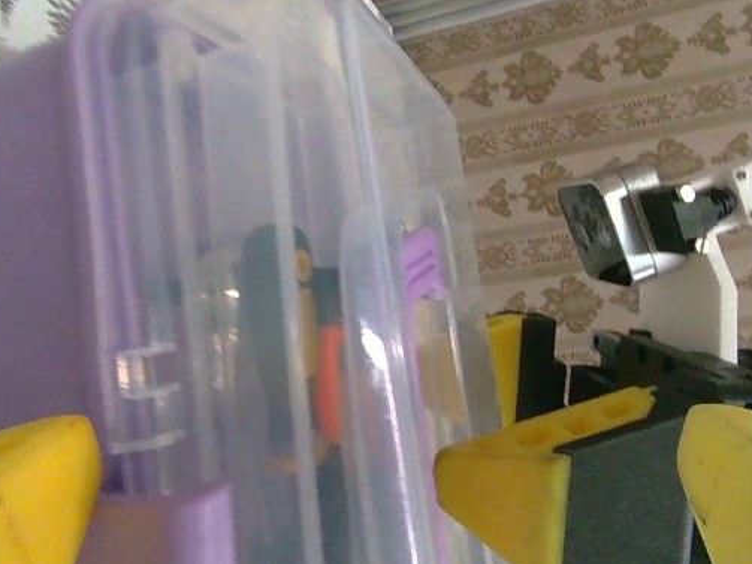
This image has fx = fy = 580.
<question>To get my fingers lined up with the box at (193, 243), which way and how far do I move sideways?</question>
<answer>Roughly 0.04 meters left.</answer>
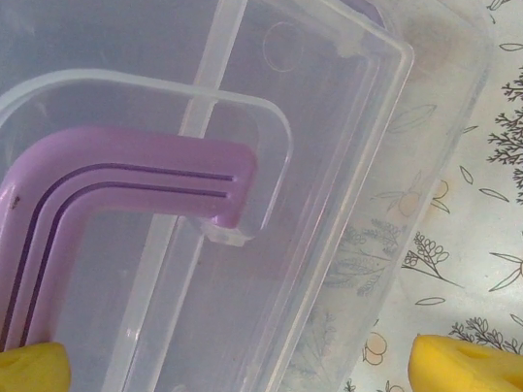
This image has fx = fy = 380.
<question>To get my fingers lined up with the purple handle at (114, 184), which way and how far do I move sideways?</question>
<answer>Roughly 0.03 meters left.</answer>
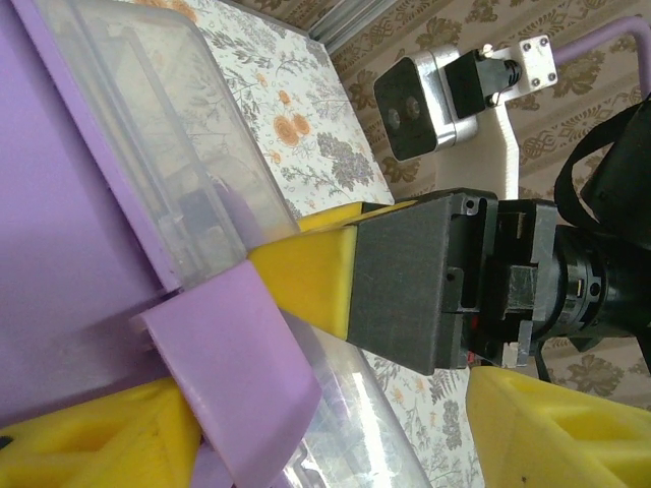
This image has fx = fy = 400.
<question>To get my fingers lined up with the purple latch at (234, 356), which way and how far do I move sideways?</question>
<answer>Roughly 0.02 meters left.</answer>
